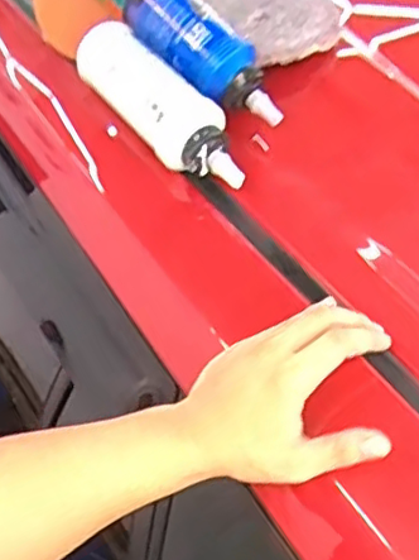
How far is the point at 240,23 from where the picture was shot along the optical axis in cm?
73.3

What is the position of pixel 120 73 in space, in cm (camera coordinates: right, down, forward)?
(-7.5, -17.3, 63.2)

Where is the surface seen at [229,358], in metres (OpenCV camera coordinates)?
(0.013, 0.054, 0.505)

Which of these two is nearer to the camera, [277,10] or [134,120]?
[134,120]

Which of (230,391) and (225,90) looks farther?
(225,90)

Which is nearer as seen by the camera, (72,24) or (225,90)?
(225,90)

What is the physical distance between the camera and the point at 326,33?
2.347 ft

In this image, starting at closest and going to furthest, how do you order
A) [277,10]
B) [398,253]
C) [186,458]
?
[186,458] < [277,10] < [398,253]

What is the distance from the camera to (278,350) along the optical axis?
1.568 feet

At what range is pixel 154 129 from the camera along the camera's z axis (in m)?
0.605

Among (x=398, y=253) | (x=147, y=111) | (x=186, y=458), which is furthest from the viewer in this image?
(x=398, y=253)

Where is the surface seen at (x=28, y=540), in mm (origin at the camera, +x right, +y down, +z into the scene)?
(-98, 141, 391)

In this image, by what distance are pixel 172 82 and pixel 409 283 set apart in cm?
216.9

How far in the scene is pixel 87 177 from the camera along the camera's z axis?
8.267 ft

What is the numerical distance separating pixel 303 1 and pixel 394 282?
214.4cm

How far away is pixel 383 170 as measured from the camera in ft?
8.237

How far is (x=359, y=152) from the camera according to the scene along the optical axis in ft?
8.115

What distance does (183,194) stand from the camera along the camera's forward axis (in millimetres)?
2662

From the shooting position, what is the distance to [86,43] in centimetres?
65.8

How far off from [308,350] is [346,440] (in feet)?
0.201

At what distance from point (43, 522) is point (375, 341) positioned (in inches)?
9.37

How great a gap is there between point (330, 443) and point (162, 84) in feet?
1.050

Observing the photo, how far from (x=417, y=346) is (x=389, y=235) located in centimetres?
42.6
